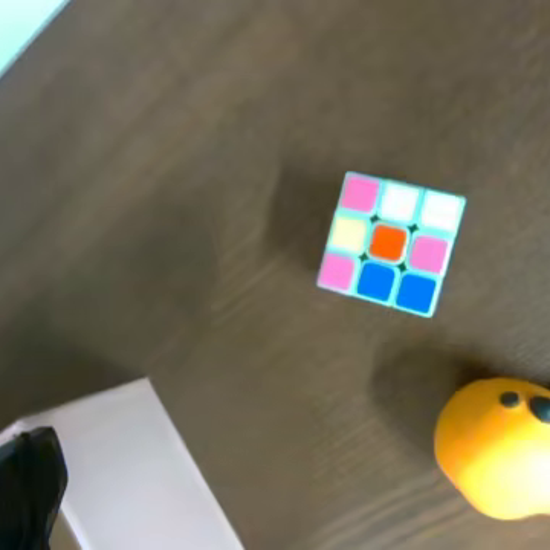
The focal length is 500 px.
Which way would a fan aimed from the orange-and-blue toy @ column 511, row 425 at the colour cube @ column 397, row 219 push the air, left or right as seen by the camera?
Left.

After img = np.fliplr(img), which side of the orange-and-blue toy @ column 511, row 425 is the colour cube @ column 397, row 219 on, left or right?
Right.

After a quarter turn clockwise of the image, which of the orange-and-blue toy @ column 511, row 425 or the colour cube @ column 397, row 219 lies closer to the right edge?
The colour cube.

